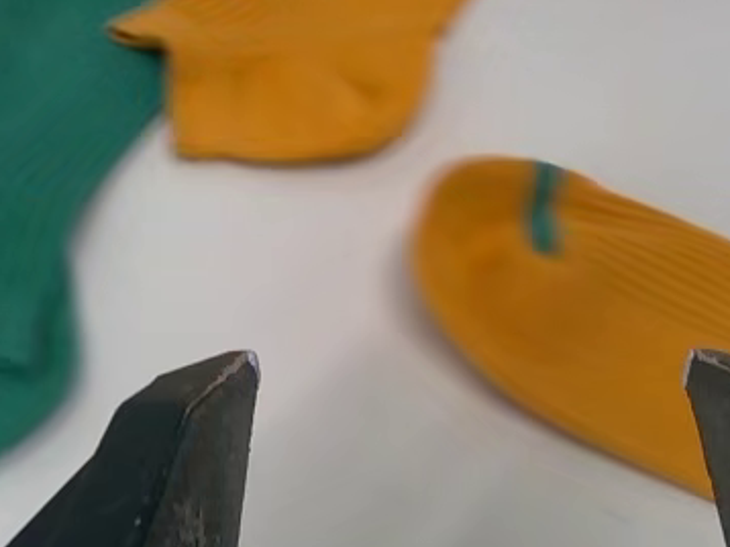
1. camera to the point at 21,7 distance pls
Reply in plain English.
It's 241 mm away.
2. Compute the depth of the point at 480,296 in camera coordinates. Reply in plain English.
The depth is 194 mm.
3. How much distance separates the camera from the point at 543,260? Reply in plain English.
Estimated at 202 mm.
4. At what distance from the camera does the point at 82,43 appear? Reply in plain English.
It's 238 mm away.
5. Along the viewing direction, how far away is the point at 427,401? Reply in plain English.
About 178 mm from the camera.
6. What's the depth to the point at 92,515? Reply in plain English.
63 mm.
7. depth of the point at 427,474
Reply in plain English.
Close to 167 mm.
